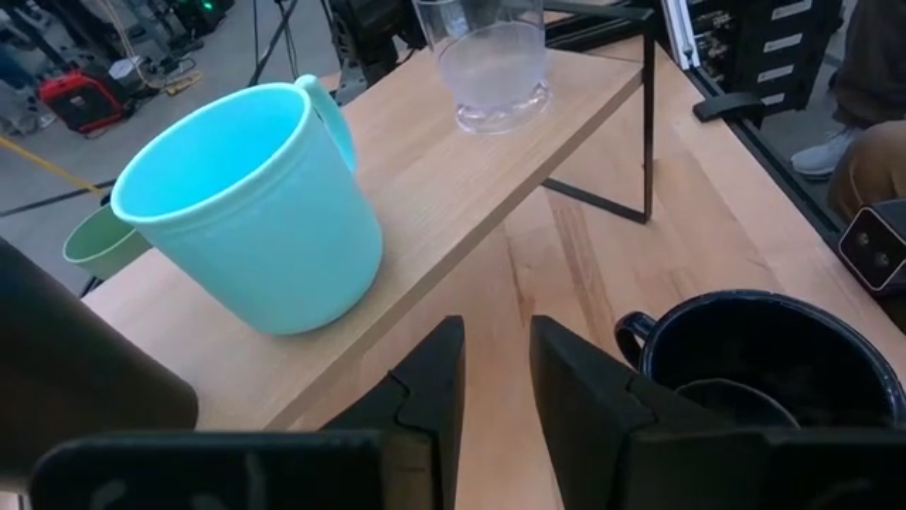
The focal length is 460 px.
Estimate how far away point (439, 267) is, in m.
0.234
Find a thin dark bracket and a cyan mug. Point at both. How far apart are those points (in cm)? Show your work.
Thin dark bracket: at (640, 20), depth ~ 26.8 cm
Cyan mug: at (237, 191), depth ~ 15.4 cm
Difference across the image ~ 21.8 cm
Depth difference = 26.8 - 15.4 = 11.4 cm
Total distance = sqrt(difference across the image**2 + depth difference**2) = sqrt(21.8**2 + 11.4**2) = 24.6 cm
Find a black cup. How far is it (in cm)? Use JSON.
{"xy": [750, 337], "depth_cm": 25.3}
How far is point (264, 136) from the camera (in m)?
0.213
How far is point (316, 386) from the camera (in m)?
0.208
